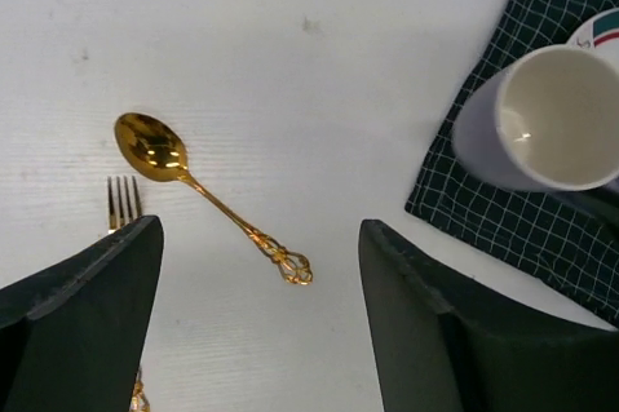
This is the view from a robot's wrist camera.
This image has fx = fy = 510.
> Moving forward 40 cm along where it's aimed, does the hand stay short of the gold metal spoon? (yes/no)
No.
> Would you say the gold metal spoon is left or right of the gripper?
Left.
